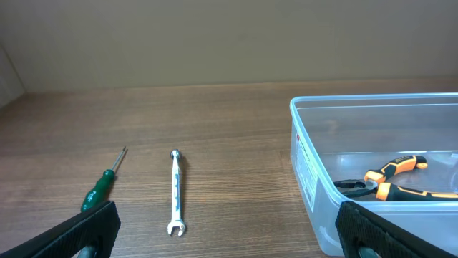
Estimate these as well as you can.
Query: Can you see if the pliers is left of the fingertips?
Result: Nope
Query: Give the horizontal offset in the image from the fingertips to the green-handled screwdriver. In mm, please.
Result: My estimate is 172 mm to the left.
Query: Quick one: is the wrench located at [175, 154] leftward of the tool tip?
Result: Yep
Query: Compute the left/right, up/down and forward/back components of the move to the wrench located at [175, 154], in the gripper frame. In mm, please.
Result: Move the gripper 81 mm to the left, 114 mm down and 225 mm forward.
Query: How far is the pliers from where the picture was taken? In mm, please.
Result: Somewhere near 296 mm.
